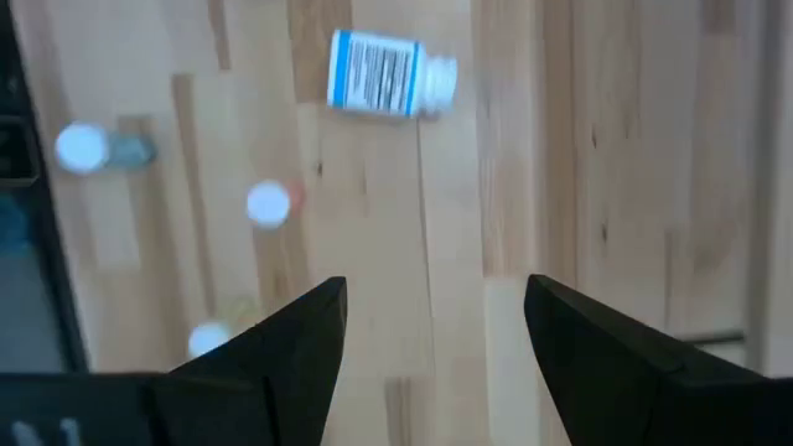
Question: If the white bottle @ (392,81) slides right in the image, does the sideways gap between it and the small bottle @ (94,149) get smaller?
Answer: no

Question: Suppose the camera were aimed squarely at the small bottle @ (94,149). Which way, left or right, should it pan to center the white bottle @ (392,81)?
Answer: right

